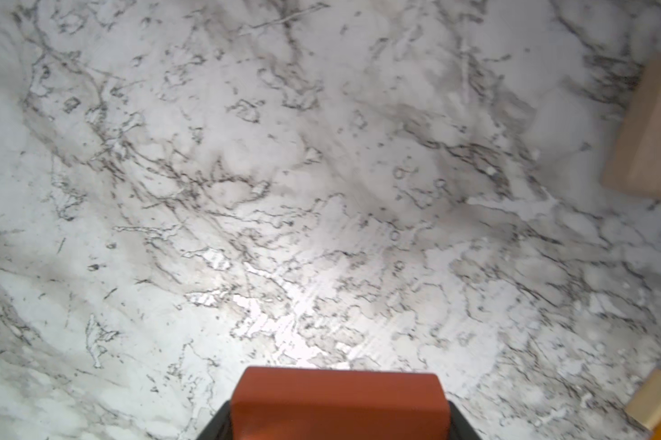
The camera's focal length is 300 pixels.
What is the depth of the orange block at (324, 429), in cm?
8.2
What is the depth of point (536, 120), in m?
0.153
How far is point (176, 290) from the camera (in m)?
0.171
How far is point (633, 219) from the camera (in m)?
0.162
